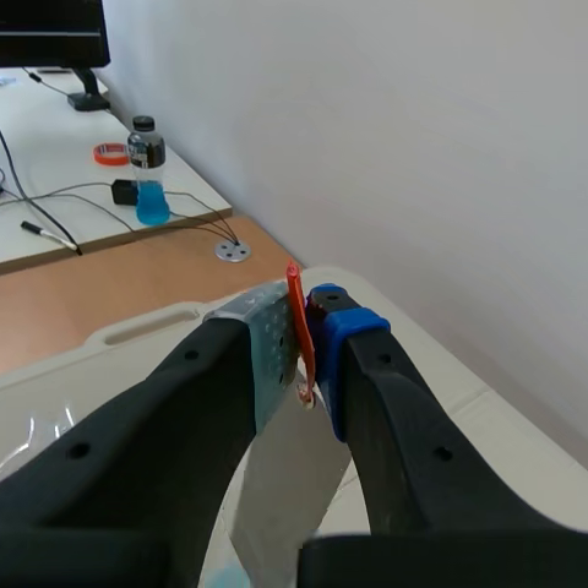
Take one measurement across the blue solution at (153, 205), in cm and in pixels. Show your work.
True size ~ 9.1 cm
Edges: (153, 181), (153, 224)
Size in the image = 224 - 181 = 43 px
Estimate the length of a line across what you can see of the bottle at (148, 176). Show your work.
True size ~ 22.7 cm
Edges: (144, 116), (152, 225)
Size in the image = sqrt((152 - 144)**2 + (225 - 116)**2) = 109 px
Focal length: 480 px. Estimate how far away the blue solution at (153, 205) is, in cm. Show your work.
Distance from the camera = focal length * true size / size in the image = 480 * 9.1 / 43 = 101.6 cm
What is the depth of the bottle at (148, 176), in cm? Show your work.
Distance from the camera = focal length * true size / size in the image = 480 * 22.7 / 109 = 100.0 cm
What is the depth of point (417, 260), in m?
0.76
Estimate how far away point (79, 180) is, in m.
1.11
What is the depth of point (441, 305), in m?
0.75
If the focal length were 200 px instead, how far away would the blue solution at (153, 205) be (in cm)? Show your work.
Distance from the camera = focal length * true size / size in the image = 200 * 9.1 / 43 = 42.3 cm
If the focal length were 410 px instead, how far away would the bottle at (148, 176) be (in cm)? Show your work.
Distance from the camera = focal length * true size / size in the image = 410 * 22.7 / 109 = 85.4 cm
